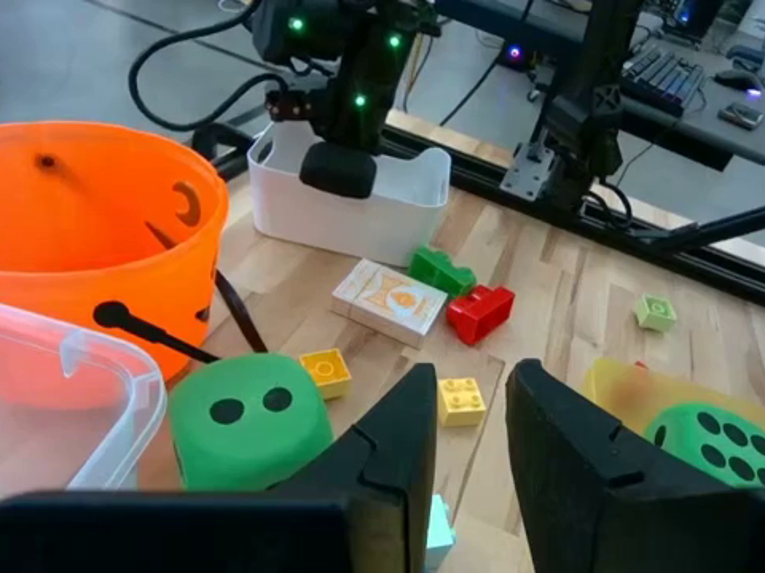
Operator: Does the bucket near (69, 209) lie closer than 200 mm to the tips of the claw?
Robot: Nope.
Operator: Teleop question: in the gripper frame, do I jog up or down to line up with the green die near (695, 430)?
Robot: Down.
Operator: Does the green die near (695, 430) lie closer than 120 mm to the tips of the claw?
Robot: Nope.
